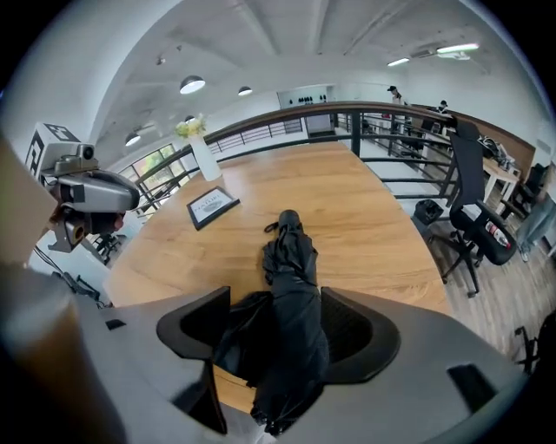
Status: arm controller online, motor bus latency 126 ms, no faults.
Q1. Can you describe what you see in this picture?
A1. I see a wooden table with a dark folded item, a white vase of flowers and a small framed sign on it, in a bright office with railings, a black chair and people in the background.

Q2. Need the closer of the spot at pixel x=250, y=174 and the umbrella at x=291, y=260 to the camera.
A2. the umbrella at x=291, y=260

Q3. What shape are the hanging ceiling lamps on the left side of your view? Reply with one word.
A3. Dome

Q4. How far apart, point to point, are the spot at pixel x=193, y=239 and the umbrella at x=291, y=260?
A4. 29.2cm

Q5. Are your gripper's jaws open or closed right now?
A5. At least partly open

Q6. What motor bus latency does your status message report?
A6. The reported motor bus latency is 126 ms.

